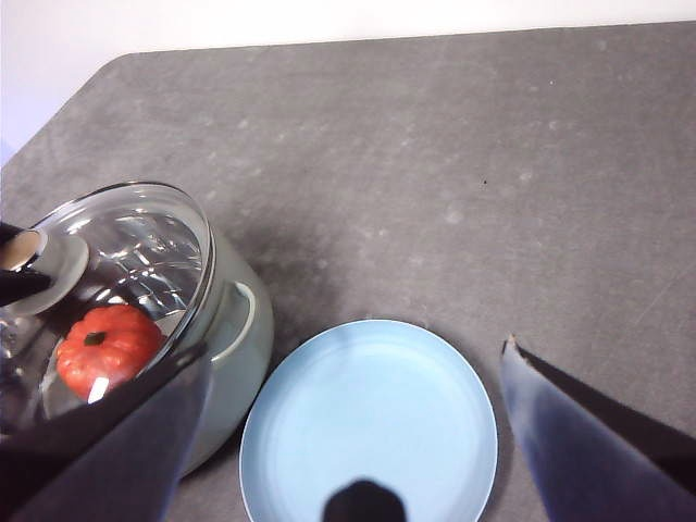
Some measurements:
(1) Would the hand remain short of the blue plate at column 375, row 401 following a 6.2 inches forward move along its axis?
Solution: Yes.
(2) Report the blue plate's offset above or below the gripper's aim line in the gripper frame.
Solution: Down: 7.4 inches.
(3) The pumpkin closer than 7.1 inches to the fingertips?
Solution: No.
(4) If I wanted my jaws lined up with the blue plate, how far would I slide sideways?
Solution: Right: 0.7 inches.
